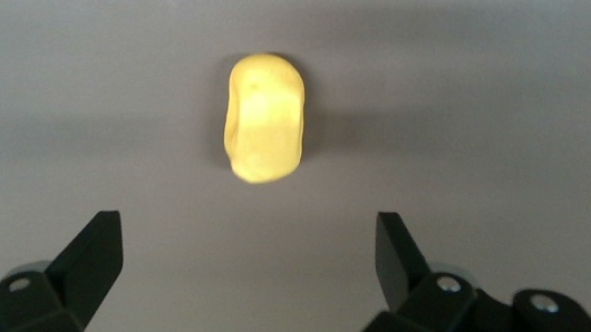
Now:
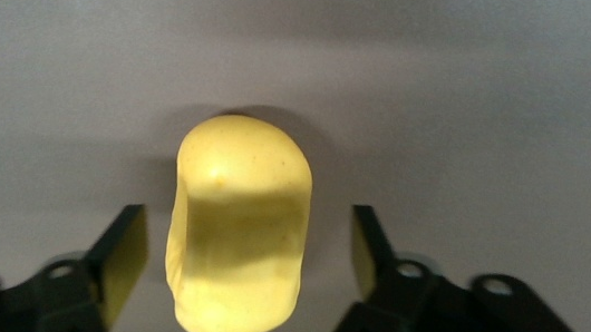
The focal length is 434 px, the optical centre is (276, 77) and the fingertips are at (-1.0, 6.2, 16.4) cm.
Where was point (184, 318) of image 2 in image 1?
[237, 164]
